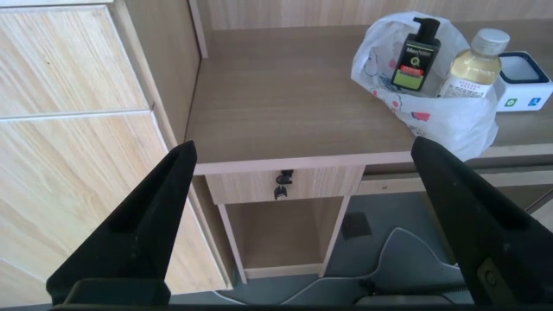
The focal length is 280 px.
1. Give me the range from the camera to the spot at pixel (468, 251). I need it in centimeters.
9.1 cm
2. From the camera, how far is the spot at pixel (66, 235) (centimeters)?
60.0 cm
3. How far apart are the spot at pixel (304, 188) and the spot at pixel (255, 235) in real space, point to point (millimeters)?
512 mm
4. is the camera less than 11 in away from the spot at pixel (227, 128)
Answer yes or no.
no
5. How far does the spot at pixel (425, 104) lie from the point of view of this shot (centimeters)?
43.3 cm
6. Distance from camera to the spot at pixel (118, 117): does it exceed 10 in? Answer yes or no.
yes
